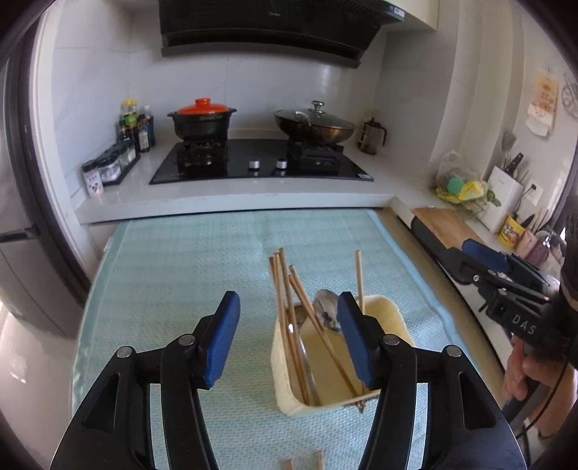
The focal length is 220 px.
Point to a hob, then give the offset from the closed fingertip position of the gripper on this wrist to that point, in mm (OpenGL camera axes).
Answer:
(260, 163), offset (-91, 292, -592)

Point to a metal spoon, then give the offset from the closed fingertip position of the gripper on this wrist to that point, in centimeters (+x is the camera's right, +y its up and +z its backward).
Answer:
[326, 313], offset (4.9, -5.5, -13.0)

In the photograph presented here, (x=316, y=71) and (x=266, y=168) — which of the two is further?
(x=316, y=71)

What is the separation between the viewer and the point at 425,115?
68.9cm

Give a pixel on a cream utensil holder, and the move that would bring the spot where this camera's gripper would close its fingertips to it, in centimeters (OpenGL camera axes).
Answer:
(391, 318), offset (13.9, -7.0, -13.0)

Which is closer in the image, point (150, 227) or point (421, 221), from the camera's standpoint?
point (150, 227)

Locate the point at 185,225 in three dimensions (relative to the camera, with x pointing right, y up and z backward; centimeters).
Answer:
(-25.6, 3.6, -52.4)

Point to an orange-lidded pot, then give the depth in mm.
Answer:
[202, 121], 610 mm

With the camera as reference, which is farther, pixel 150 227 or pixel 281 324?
pixel 150 227

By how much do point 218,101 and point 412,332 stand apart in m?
1.098

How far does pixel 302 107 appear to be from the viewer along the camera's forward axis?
95.6cm

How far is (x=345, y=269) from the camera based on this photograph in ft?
1.586

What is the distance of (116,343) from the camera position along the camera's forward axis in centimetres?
27.1

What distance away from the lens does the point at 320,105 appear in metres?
0.725

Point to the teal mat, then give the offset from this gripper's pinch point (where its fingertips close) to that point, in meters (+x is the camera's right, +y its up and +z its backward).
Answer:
(188, 268), offset (-0.205, -0.024, -0.298)

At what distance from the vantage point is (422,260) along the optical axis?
0.538 m

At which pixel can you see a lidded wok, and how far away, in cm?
[314, 125], 65.2 cm

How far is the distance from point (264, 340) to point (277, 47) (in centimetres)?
101.1

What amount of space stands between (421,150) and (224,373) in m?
0.996

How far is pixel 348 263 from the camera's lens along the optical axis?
0.501 metres

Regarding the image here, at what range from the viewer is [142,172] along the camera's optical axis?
24.33 inches

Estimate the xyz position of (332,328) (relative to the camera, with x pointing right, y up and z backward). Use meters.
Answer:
(0.055, -0.109, -0.255)

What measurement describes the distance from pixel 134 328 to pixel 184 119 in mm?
622
